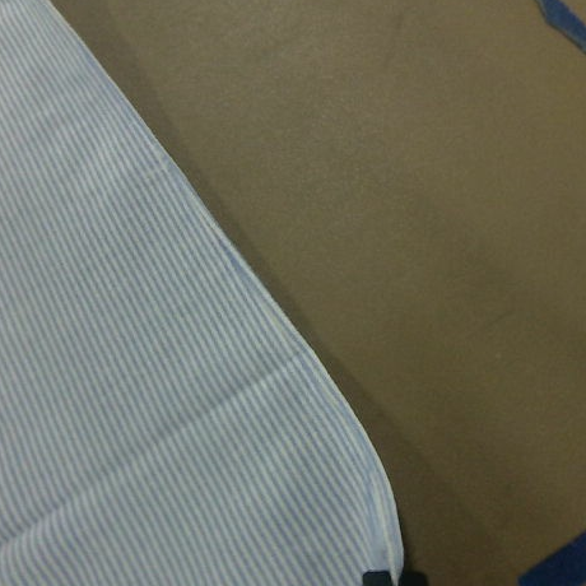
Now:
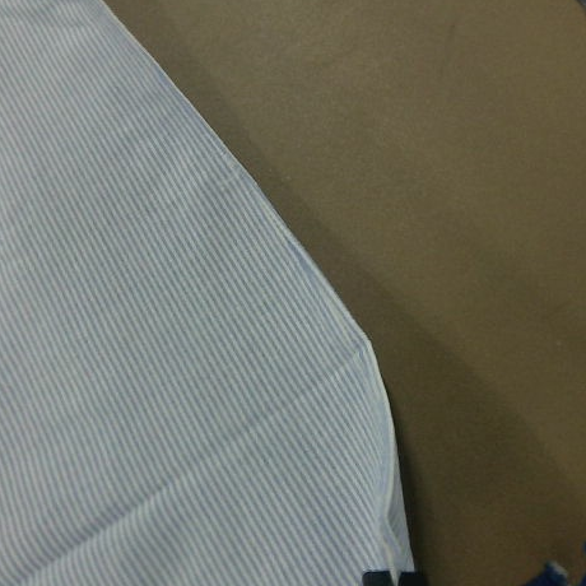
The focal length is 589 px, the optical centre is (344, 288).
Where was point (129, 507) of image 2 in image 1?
[21, 527]
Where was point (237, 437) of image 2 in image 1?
[145, 450]
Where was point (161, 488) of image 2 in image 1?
[58, 506]
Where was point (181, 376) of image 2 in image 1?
[88, 382]
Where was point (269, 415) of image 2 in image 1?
[181, 426]
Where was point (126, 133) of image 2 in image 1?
[47, 116]
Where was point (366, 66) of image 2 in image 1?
[307, 55]
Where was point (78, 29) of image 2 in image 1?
[3, 6]
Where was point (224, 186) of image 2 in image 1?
[150, 178]
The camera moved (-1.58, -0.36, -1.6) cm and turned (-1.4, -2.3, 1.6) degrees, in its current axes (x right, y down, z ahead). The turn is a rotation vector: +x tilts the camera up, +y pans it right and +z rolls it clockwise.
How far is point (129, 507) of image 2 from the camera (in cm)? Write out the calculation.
Match in image 1: (21, 527)
Lens distortion: small
Corrected for the turn = (21, 527) rotated by (1.4, 2.3, -1.6) degrees = (60, 514)
Parallax in x = 60 - 129 = -69 px
Pixels from centre = 60 - 344 = -284 px
Depth = (focal length * move right - pixels from centre * move ahead) / parallax = (589 * (-1.58) - (-284) * (-1.6)) / (-69) = (-930.62 - 454.4) / (-69) = -1385.02 / (-69) = 20.1 cm
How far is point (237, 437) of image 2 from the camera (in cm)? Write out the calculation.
Match in image 1: (145, 450)
Lens distortion: small
Corrected for the turn = (145, 450) rotated by (1.4, 2.3, -1.6) degrees = (176, 438)
Parallax in x = 176 - 237 = -61 px
Pixels from centre = 176 - 344 = -168 px
Depth = (focal length * move right - pixels from centre * move ahead) / parallax = (589 * (-1.58) - (-168) * (-1.6)) / (-61) = (-930.62 - 268.8) / (-61) = -1199.42 / (-61) = 19.7 cm
